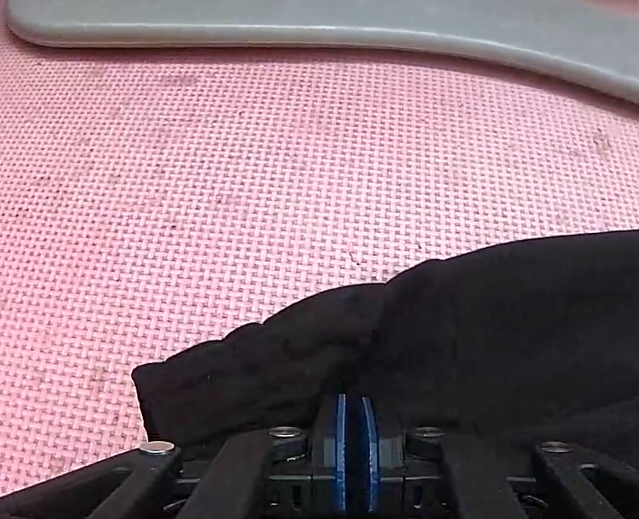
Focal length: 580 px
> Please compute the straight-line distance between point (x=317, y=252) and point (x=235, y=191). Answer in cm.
5.2 cm.
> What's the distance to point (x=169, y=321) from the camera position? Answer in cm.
23.1 cm.
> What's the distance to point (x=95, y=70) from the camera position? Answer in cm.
32.6 cm.
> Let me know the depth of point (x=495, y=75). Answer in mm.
321 mm.
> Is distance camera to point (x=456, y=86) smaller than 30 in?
Yes.
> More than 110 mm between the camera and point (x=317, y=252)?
Yes.
